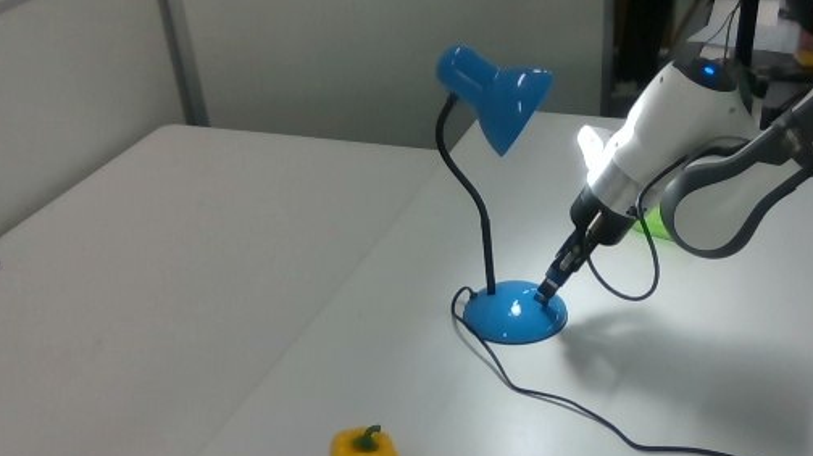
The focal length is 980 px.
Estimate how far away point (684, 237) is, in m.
1.01
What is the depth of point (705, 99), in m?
1.01
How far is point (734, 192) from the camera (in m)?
0.97
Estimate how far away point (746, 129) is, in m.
1.04
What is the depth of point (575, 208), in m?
1.16
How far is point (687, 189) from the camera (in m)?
0.99
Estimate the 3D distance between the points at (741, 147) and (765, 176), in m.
0.09
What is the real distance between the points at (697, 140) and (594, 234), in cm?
16.7
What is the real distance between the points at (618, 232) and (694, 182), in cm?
18.0
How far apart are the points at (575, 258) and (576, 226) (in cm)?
4.1
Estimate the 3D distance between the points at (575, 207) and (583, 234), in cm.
3.4
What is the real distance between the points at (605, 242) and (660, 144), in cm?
15.1
